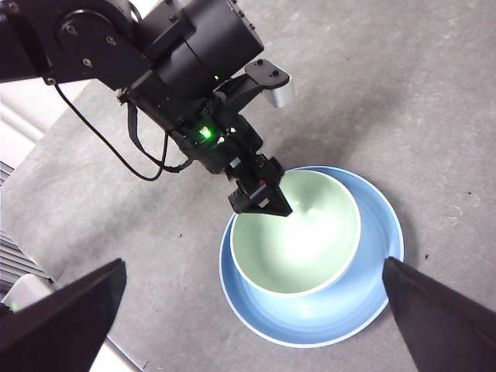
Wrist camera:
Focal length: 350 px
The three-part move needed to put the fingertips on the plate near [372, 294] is 11.2 cm right, 14.7 cm down and 17.0 cm forward.
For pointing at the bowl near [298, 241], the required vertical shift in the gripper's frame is down.
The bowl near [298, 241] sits 27.9 cm from the gripper's fingertips.
